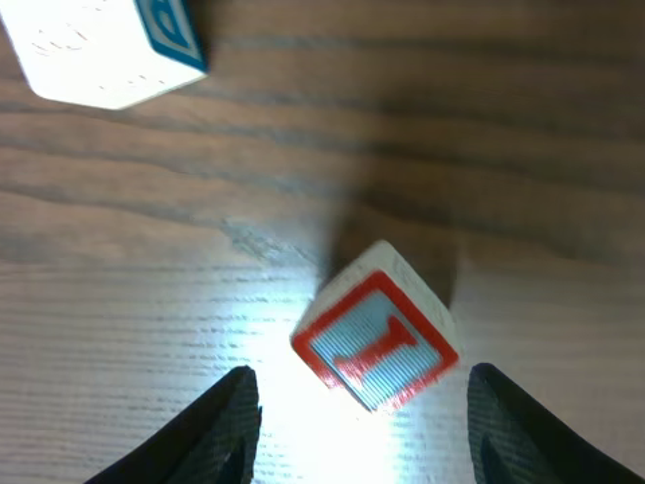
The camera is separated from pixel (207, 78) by 5 in.
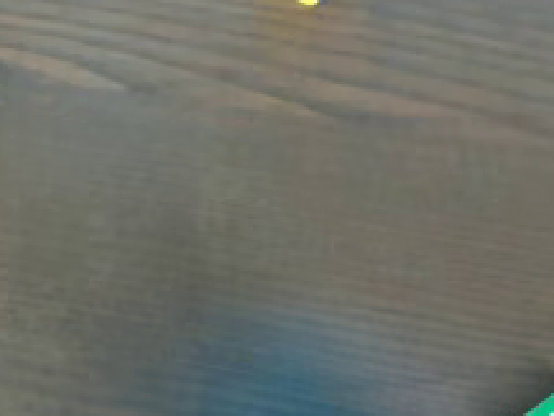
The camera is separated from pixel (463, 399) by 10 in.
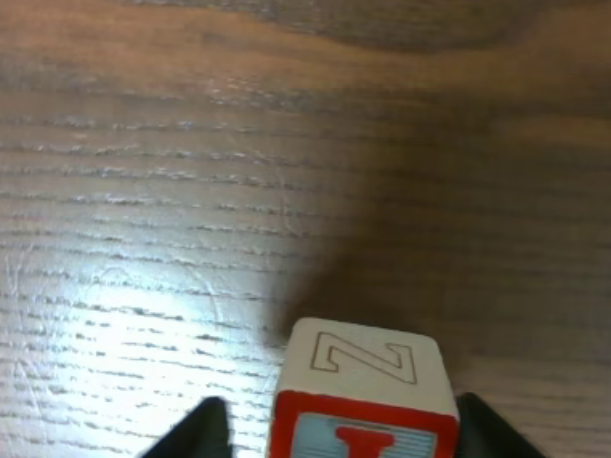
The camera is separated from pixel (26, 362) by 5 in.
